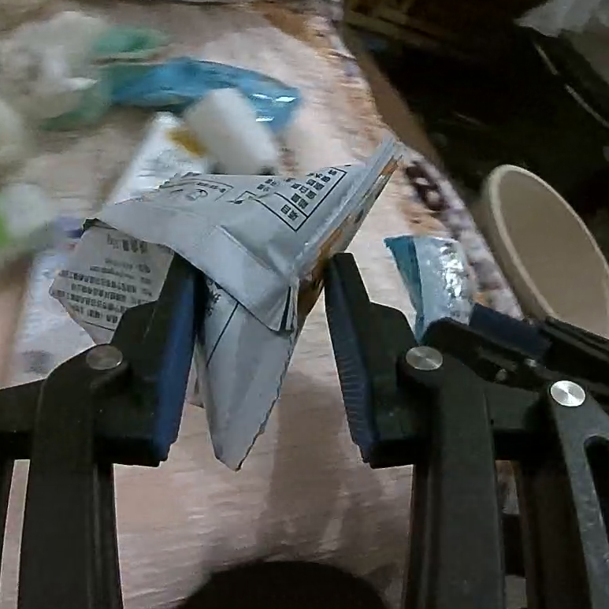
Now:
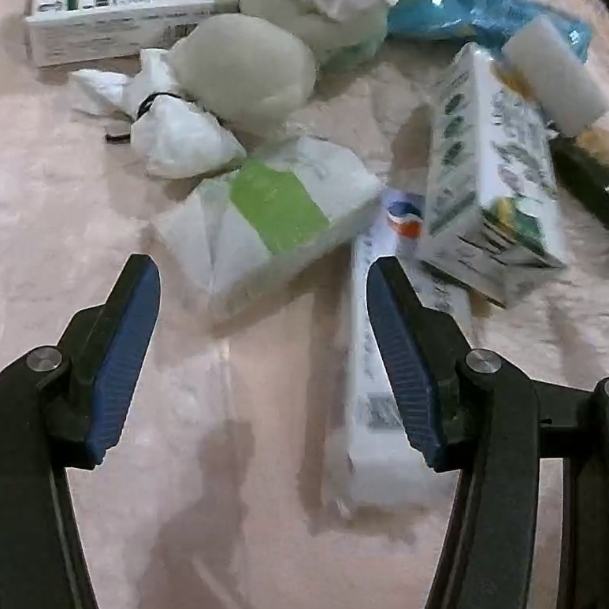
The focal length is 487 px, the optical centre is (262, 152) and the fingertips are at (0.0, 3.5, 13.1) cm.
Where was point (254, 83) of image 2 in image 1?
out of view
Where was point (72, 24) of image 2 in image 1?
out of view
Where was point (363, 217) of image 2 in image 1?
[38, 237]
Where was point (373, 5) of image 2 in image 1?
[63, 91]
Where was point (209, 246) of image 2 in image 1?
out of view
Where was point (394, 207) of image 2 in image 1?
[71, 232]
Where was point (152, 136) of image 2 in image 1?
out of view
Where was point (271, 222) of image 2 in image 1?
out of view
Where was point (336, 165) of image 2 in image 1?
[26, 202]
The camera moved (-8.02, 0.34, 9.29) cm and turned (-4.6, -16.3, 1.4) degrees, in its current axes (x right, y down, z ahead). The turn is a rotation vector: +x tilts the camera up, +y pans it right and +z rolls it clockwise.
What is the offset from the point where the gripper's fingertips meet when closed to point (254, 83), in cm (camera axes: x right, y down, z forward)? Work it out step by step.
In image 1: out of view, so can't triangulate
Estimated depth ≈ 18.4 cm
Right of the camera = (x − centre x) × depth / focal length = (254 − 262) × 18.4 / 487 = -0.3 cm
Down from the camera = (y − centre y) × depth / focal length = (83 − 152) × 18.4 / 487 = -2.6 cm
Offset = (right, down, depth) − fingertips = (-0.3, -2.6, 18.4) − (0.0, 3.5, 13.1) = (-0.3, -6.1, 5.3) cm
If I closed now, would that point be between the fingertips? no
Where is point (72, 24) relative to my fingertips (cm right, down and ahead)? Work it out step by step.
In image 1: out of view, so can't triangulate
Estimated depth ≈ 20.5 cm
Right of the camera ≈ -8.7 cm
Down from the camera ≈ -5.8 cm
Offset = (right, down, depth) − fingertips = (-8.7, -5.8, 20.5) − (0.0, 3.5, 13.1) = (-8.7, -9.3, 7.4) cm
If I closed now, would that point be between the fingertips? no
